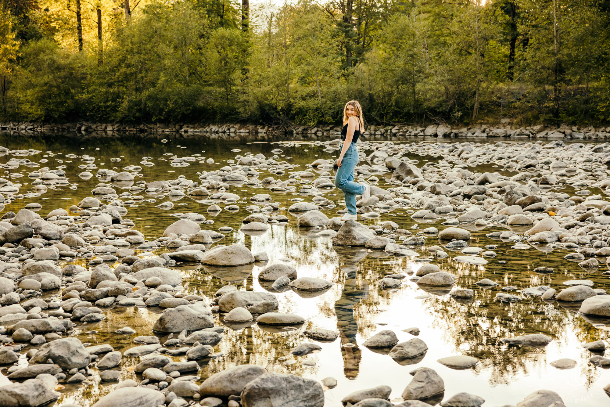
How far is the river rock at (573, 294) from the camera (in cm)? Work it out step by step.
Edges: (555, 297), (596, 294)
Actual size ≈ 38.7 cm
Size in the image = √((596 - 555)² + (297 - 294)²) = 41 px
Focal length ≈ 530 px
Depth = focal length × actual size / size in the image = 530 × 38.7 / 41 = 500.3 cm
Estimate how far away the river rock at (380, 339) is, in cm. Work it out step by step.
Edges: (362, 344), (397, 337)
Actual size ≈ 27.1 cm
Size in the image = √((397 - 362)² + (344 - 337)²) = 36 px
Depth = focal length × actual size / size in the image = 530 × 27.1 / 36 = 399.0 cm
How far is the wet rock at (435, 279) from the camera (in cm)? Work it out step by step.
Edges: (416, 282), (454, 282)
Actual size ≈ 39.7 cm
Size in the image = 454 - 416 = 38 px
Depth = focal length × actual size / size in the image = 530 × 39.7 / 38 = 553.7 cm
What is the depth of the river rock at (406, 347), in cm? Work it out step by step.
Edges: (389, 355), (425, 343)
Actual size ≈ 28.2 cm
Size in the image = √((425 - 389)² + (355 - 343)²) = 38 px
Depth = focal length × actual size / size in the image = 530 × 28.2 / 38 = 393.3 cm
